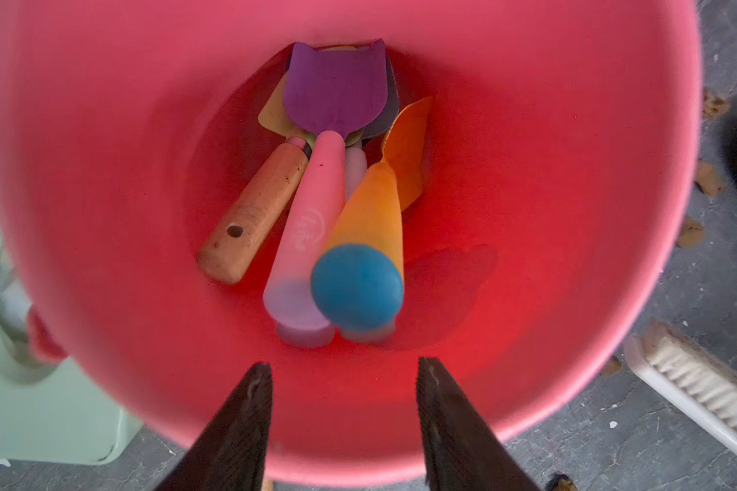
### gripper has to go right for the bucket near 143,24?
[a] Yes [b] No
[b] No

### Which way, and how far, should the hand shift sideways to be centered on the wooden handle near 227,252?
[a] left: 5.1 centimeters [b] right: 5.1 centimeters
[a] left: 5.1 centimeters

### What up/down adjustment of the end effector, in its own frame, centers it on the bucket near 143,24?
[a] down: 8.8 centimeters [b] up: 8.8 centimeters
[b] up: 8.8 centimeters

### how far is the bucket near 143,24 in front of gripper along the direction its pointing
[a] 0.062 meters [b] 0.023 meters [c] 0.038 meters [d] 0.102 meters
[a] 0.062 meters

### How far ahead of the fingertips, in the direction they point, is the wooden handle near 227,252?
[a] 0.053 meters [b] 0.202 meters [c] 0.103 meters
[a] 0.053 meters

